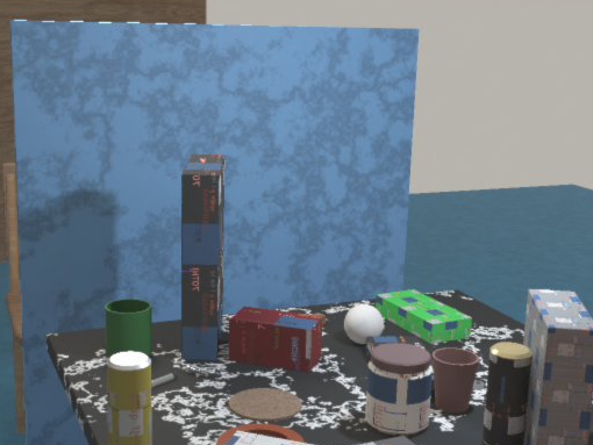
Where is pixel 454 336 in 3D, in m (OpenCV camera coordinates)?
(0.272, 0.197, 1.593)

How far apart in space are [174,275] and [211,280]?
0.461m

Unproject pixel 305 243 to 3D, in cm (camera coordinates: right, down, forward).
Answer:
(1.9, 4.5, 198.7)

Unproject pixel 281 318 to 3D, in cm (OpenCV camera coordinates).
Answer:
(-2.3, 15.3, 145.9)

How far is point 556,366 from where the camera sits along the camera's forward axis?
3.614 feet

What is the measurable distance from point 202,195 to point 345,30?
66.7cm

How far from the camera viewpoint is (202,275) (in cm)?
143.6

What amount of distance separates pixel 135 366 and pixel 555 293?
556 millimetres

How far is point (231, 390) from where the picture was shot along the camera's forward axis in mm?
1355

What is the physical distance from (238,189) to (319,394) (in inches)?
25.56

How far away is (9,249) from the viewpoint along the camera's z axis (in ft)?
8.929

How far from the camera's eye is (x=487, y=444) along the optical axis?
3.955ft

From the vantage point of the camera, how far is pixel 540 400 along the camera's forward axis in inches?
43.96

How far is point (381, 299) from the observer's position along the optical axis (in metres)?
1.699

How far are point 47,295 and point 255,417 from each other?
69.0 centimetres

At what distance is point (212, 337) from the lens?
1.460 metres

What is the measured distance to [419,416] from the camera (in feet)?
4.029
